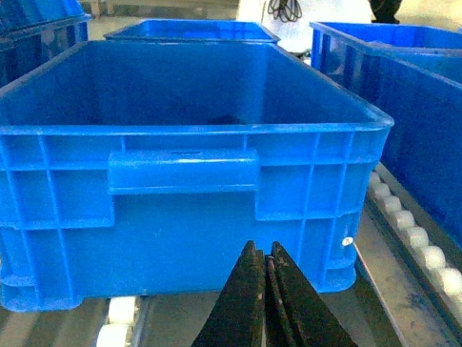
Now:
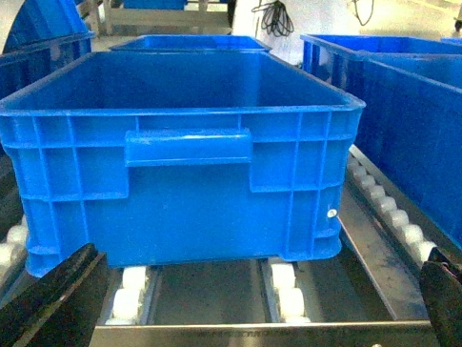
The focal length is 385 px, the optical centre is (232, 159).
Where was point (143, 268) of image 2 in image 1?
[132, 298]
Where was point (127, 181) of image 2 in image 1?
[112, 208]
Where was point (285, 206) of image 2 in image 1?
[294, 235]
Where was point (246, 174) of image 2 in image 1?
[251, 202]
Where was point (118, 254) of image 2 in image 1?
[104, 283]
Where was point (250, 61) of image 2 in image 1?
[256, 54]
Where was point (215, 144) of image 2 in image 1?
[216, 169]
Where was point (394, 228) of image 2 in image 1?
[412, 248]
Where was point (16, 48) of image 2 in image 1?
[1, 35]
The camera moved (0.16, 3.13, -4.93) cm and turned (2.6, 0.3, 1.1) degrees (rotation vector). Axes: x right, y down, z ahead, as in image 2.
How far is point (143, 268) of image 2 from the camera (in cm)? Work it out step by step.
Same point in image 1: (132, 298)
Lens distortion: small
Corrected for the turn = (132, 298) rotated by (-2.6, -0.3, -1.1) degrees = (131, 320)
Parallax in y = 320 - 268 = 52 px
Pixels from centre = 320 - 159 = 161 px
Depth = (focal length · move down - pixels from centre · move ahead) / parallax = (385 · 3.13 - 161 · (-4.93)) / 52 = (1205.05 - (-793.73)) / 52 = 1998.78 / 52 = 38.4 cm
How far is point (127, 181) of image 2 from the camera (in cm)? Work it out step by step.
Same point in image 1: (112, 208)
Lens distortion: small
Corrected for the turn = (112, 208) rotated by (-2.6, -0.3, -1.1) degrees = (110, 228)
Parallax in y = 228 - 181 = 47 px
Pixels from centre = 228 - 159 = 69 px
Depth = (focal length · move down - pixels from centre · move ahead) / parallax = (385 · 3.13 - 69 · (-4.93)) / 47 = (1205.05 - (-340.17)) / 47 = 1545.22 / 47 = 32.9 cm
